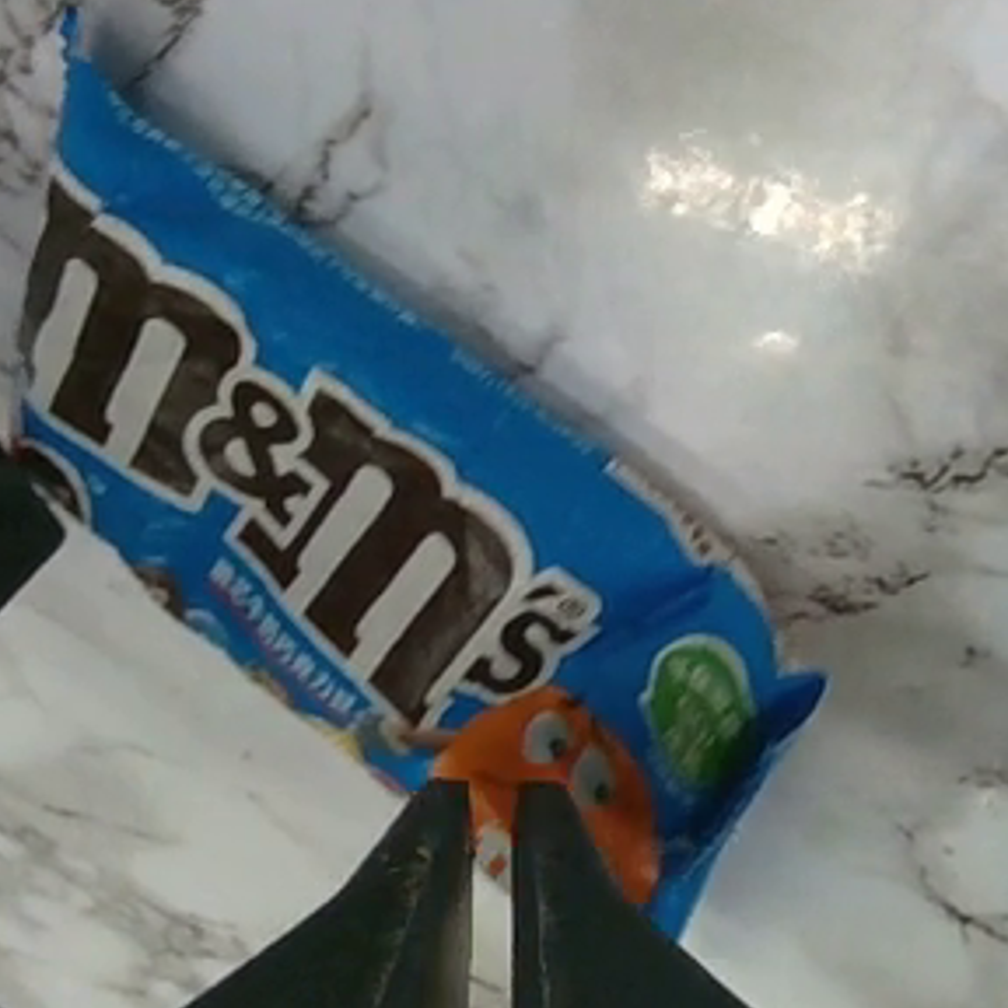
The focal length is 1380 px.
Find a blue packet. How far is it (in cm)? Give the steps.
Pixel: (442, 572)
Opposite edges: (38, 243), (738, 814)
Span in pixels = sqrt((738 - 38)^2 + (814 - 243)^2) = 903 px
Physical span: about 10.1 cm
Depth = focal length * physical span / span in pixels = 1380 * 10.1 / 903 = 15.4 cm
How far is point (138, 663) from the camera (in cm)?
21.6
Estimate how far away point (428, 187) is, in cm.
15.1
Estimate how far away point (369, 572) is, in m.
0.153
